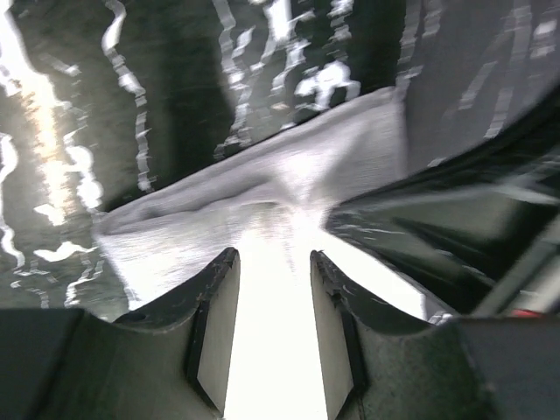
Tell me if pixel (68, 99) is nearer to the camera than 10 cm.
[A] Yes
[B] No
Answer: B
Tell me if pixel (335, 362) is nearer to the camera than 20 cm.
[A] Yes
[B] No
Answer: A
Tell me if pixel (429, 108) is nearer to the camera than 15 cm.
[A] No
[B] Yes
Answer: A
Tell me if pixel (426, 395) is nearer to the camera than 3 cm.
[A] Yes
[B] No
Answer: B
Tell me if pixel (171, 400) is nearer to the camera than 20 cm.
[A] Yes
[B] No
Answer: A
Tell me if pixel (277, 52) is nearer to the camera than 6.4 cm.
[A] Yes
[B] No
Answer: B
